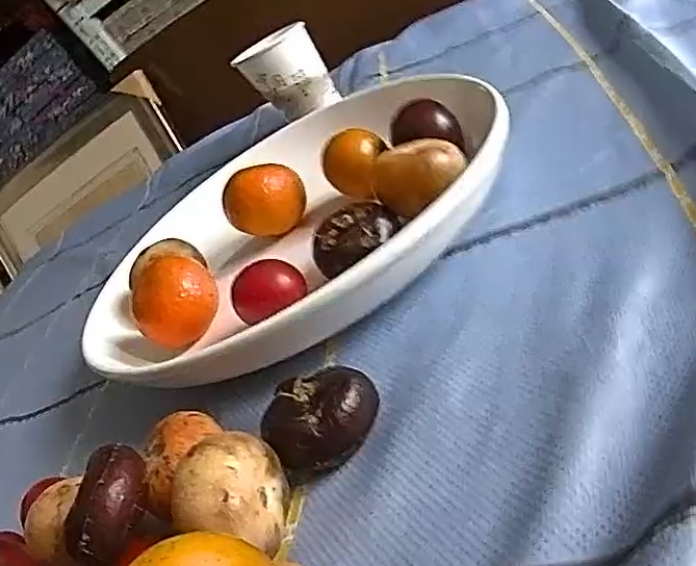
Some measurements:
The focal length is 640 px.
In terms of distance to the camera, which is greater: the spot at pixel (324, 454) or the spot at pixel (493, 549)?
The spot at pixel (324, 454)
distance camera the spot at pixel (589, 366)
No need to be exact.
19 cm
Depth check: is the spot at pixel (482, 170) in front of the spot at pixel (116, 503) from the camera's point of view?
No
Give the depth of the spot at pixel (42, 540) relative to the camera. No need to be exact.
20 cm
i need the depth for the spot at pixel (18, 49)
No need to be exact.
154 cm
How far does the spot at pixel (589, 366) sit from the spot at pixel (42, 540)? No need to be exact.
20 cm
